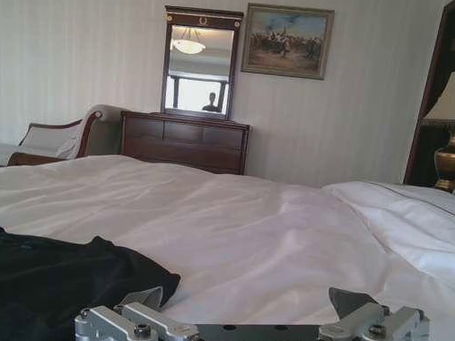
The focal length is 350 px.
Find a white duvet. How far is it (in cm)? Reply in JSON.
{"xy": [258, 249], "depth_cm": 65.8}
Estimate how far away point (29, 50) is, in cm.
359.8
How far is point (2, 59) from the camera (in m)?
3.65
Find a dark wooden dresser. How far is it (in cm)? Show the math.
Position in the image: (211, 145)
Edges: (122, 135), (246, 149)
Apparent size = sqrt((246 - 122)^2 + (149 - 135)^2) = 125 px
Physical size: about 113.6 cm
Depth = focal length * physical size / apparent size = 350 * 113.6 / 125 = 318.1 cm
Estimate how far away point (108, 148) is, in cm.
336.3
